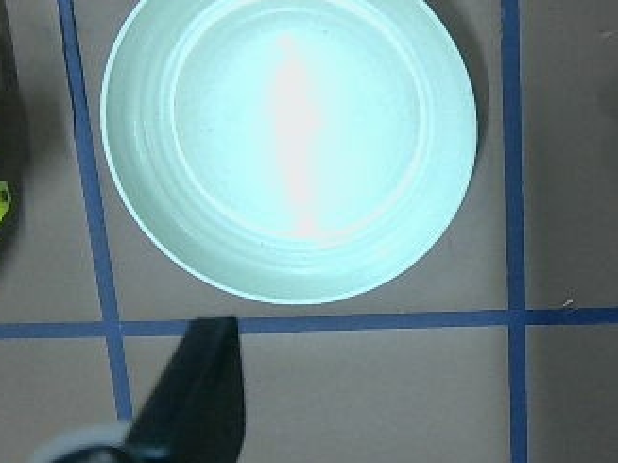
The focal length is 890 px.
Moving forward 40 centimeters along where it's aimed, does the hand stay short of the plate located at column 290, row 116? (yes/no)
no
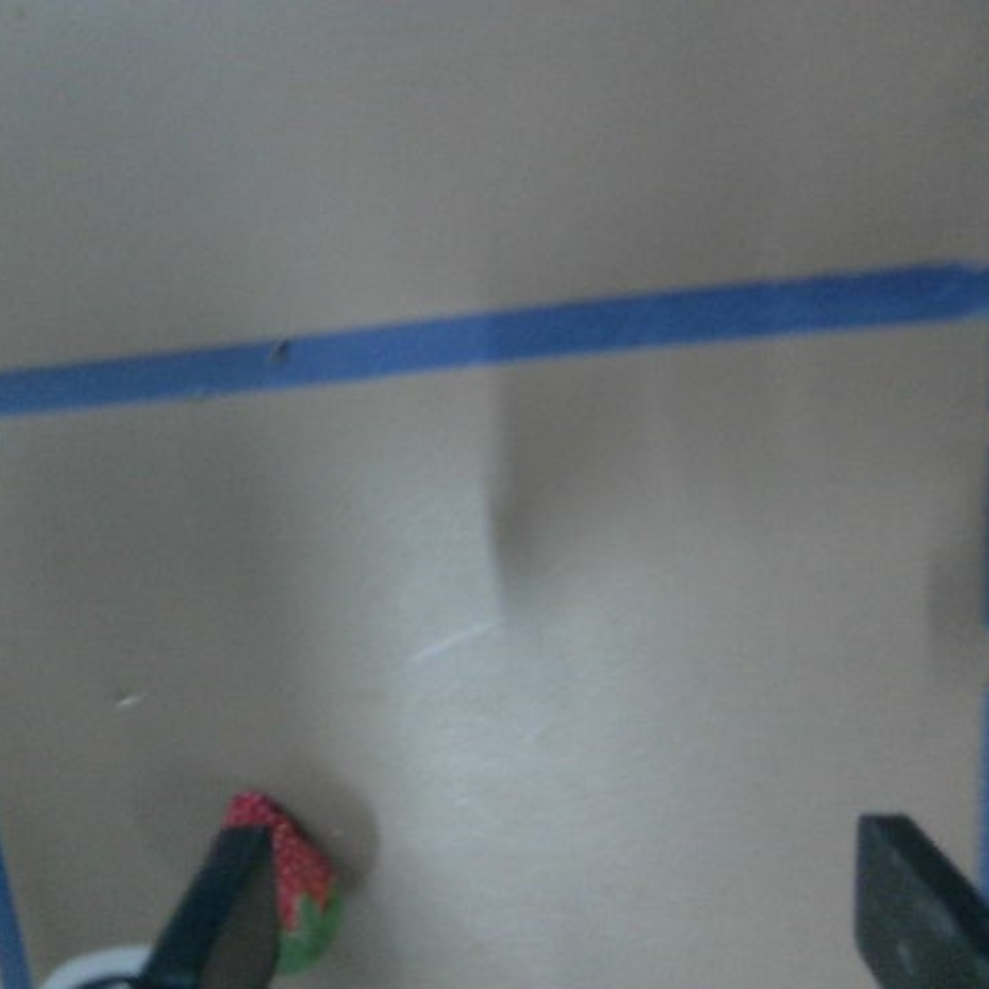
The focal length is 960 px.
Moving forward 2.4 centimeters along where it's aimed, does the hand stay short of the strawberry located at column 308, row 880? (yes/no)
yes
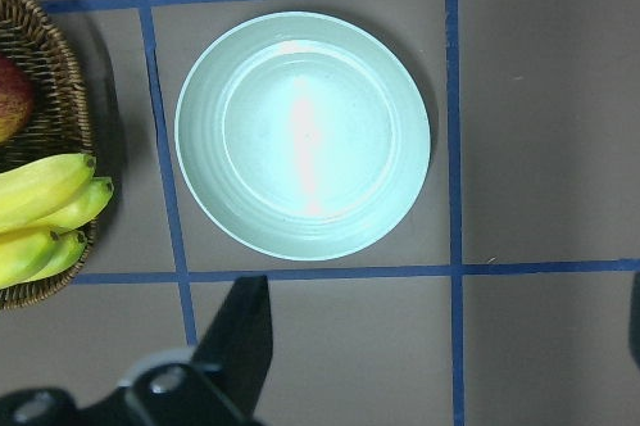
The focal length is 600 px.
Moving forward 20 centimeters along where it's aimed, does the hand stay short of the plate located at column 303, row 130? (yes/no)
yes
